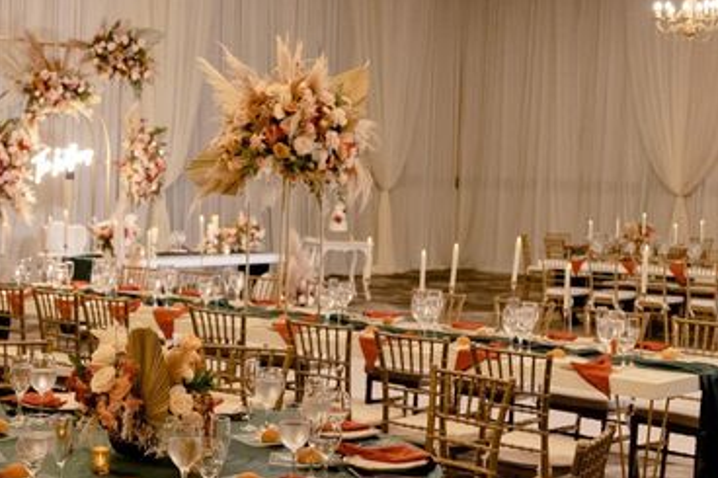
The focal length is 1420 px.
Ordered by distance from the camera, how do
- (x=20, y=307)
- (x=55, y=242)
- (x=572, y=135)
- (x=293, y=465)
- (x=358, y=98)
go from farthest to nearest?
(x=572, y=135) → (x=55, y=242) → (x=20, y=307) → (x=358, y=98) → (x=293, y=465)

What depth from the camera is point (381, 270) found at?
65.0 ft

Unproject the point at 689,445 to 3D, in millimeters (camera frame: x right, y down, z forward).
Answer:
(1905, 1197, 8299)

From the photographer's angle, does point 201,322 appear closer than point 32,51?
Yes

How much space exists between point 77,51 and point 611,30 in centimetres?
803

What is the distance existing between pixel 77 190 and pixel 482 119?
304 inches

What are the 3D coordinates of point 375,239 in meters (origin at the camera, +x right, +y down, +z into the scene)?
(0.23, 0.00, 19.82)

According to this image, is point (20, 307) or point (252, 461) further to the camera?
point (20, 307)

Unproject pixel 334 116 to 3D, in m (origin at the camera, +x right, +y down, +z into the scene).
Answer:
(-0.11, -0.54, 6.31)

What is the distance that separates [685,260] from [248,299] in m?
6.87

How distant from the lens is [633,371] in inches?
246

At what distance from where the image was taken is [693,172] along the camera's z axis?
1892 cm

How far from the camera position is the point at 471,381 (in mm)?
5193

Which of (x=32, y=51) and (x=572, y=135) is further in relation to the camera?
(x=572, y=135)

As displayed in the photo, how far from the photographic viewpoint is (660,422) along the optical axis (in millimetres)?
6745

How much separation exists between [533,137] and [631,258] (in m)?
7.76

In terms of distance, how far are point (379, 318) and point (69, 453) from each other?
4.04m

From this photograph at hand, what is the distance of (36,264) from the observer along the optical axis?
8621 millimetres

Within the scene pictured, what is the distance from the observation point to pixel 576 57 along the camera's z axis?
20168 mm

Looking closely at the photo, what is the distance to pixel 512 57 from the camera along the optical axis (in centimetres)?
2080

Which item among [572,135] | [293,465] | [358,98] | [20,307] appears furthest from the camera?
[572,135]

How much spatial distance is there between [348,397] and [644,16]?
15.4 m

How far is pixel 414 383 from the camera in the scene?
7.28m
